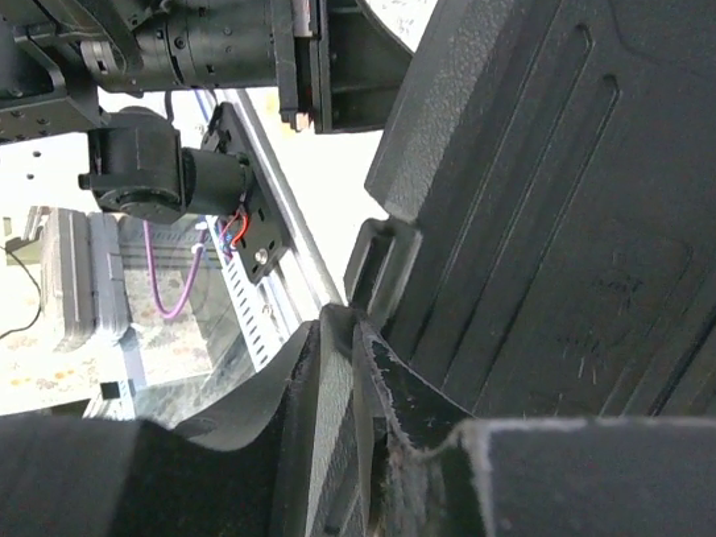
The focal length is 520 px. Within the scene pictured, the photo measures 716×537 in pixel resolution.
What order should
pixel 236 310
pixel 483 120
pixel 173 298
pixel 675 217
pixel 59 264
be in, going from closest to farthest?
pixel 483 120, pixel 675 217, pixel 236 310, pixel 173 298, pixel 59 264

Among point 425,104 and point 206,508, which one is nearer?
point 206,508

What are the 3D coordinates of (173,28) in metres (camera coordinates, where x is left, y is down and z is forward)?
(0.094, -0.122, 0.256)

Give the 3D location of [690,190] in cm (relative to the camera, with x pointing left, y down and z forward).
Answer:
(-9.3, -2.2, 14.7)

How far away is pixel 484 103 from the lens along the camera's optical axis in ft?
0.42

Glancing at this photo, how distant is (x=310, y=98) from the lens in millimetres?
270

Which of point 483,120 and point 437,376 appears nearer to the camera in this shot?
point 483,120

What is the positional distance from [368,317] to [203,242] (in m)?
0.48

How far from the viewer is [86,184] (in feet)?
1.30

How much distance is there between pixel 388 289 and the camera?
145 mm

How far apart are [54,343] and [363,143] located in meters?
0.55

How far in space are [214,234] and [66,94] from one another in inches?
12.31

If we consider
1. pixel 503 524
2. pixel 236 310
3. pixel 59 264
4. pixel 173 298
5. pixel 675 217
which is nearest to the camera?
pixel 503 524

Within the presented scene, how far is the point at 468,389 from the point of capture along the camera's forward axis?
15.7cm

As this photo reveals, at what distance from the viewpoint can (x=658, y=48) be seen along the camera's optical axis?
13.0 cm

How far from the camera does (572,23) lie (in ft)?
0.41

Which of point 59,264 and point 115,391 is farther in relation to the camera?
point 115,391

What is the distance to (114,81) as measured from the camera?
0.899 feet

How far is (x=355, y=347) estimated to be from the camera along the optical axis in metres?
0.13

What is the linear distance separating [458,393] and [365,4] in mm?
200

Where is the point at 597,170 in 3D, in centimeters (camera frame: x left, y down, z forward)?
(-6.4, -2.6, 14.0)

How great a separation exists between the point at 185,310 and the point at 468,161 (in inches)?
21.95

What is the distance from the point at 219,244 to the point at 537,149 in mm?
466
